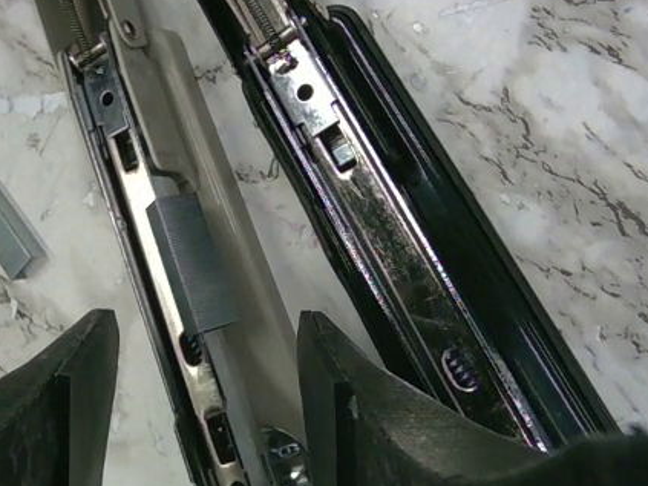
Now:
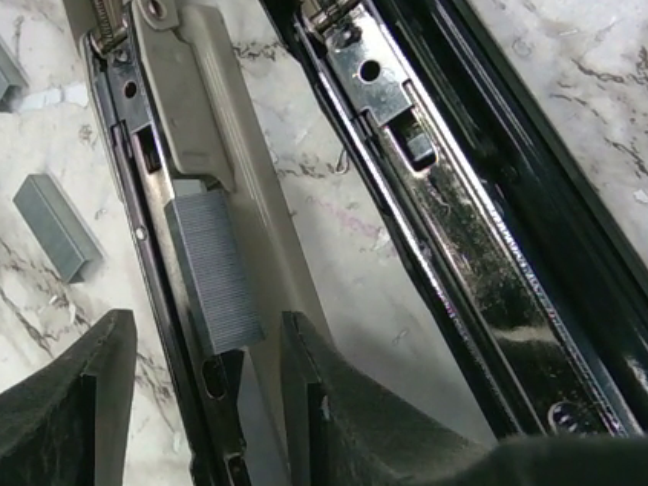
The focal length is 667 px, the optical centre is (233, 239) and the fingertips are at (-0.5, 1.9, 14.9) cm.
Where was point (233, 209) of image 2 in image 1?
[203, 205]
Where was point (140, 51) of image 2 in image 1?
[118, 64]
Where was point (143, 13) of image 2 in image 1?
[120, 31]
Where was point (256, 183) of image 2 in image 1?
[219, 183]
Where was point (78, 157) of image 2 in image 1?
[25, 163]
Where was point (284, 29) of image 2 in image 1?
[235, 56]
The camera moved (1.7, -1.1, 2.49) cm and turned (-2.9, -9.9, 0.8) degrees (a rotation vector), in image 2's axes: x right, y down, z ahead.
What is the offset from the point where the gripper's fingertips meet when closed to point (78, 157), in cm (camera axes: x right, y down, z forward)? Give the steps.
Match in image 1: (25, 163)
Lens distortion: small
With the camera's turn undone = (25, 163) rotated by (2.9, 9.9, -0.8) degrees = (144, 134)
Disparity in x = 144 − 78 = 66 px
Pixels from centre = 144 − 233 = -89 px
Depth = (focal length × move right − pixels from centre × move ahead) / disparity = (667 × 1.7 − (-89) × 2.49) / 66 = (1133.9 − (-221.61)) / 66 = 1355.51 / 66 = 20.5 cm
Right of the camera = (x − centre x) × depth / focal length = (78 − 233) × 20.5 / 667 = -4.8 cm
Down from the camera = (y − centre y) × depth / focal length = (157 − 239) × 20.5 / 667 = -2.5 cm
Offset = (right, down, depth) − fingertips = (-4.8, -2.5, 20.5) − (-0.5, 1.9, 14.9) = (-4.3, -4.4, 5.6) cm
Is that point where the fingertips would close? no
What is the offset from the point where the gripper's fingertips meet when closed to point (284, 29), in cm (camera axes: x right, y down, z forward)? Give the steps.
Match in image 1: (235, 56)
Lens distortion: small
With the camera's turn undone = (235, 56) rotated by (2.9, 9.9, -0.8) degrees = (350, 15)
Disparity in x = 350 − 284 = 66 px
Pixels from centre = 350 − 233 = 117 px
Depth = (focal length × move right − pixels from centre × move ahead) / disparity = (667 × 1.7 − 117 × 2.49) / 66 = (1133.9 − 291.33) / 66 = 842.57 / 66 = 12.8 cm
Right of the camera = (x − centre x) × depth / focal length = (284 − 233) × 12.8 / 667 = 1.0 cm
Down from the camera = (y − centre y) × depth / focal length = (29 − 239) × 12.8 / 667 = -4.0 cm
Offset = (right, down, depth) − fingertips = (1.0, -4.0, 12.8) − (-0.5, 1.9, 14.9) = (1.5, -5.9, -2.1) cm
Is that point where the fingertips would close? no
